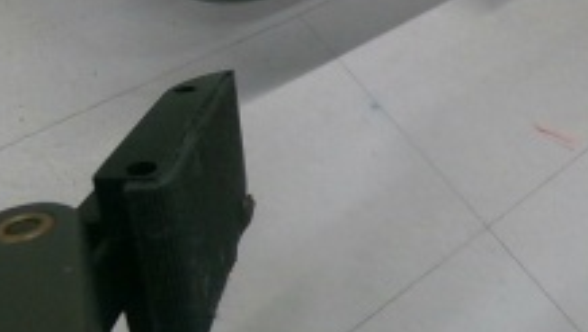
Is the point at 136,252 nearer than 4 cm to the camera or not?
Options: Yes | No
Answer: No
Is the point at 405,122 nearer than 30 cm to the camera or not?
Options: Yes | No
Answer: Yes
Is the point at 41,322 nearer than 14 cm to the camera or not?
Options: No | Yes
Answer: Yes
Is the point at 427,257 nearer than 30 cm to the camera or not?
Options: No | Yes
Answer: Yes
